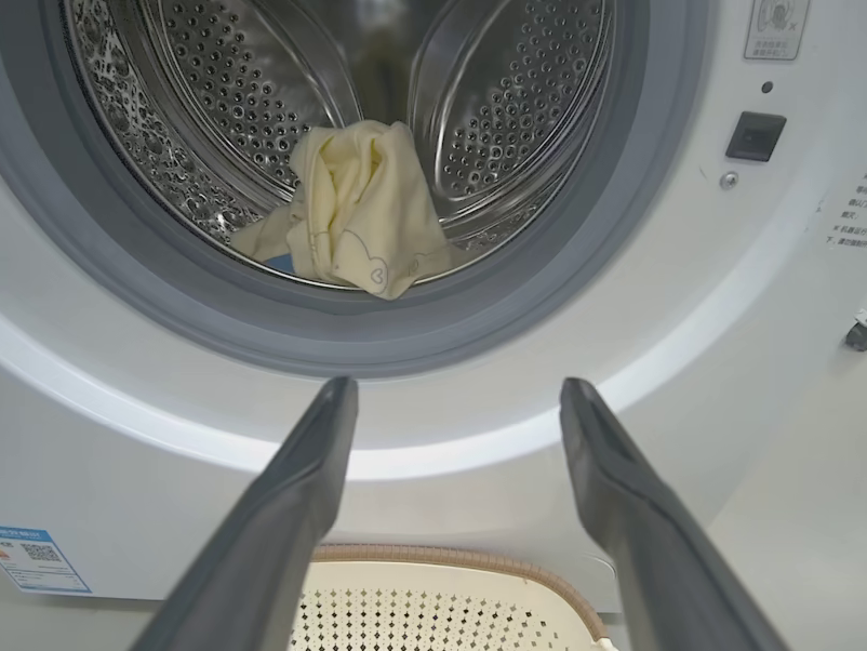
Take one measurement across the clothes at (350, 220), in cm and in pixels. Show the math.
Real size ≈ 12.1 cm
Opposite edges: (334, 282), (376, 121)
Apparent size = √((376 − 334)² + (282 − 121)²) = 166 px
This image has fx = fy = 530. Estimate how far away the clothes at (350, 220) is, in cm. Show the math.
Depth = focal length × real size ÷ apparent size = 530 × 12.1 ÷ 166 = 38.6 cm
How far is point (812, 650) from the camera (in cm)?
52.9
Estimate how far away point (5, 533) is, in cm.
38.1
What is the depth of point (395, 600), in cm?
44.2
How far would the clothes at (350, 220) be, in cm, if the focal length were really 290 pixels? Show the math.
Depth = focal length × real size ÷ apparent size = 290 × 12.1 ÷ 166 = 21.1 cm
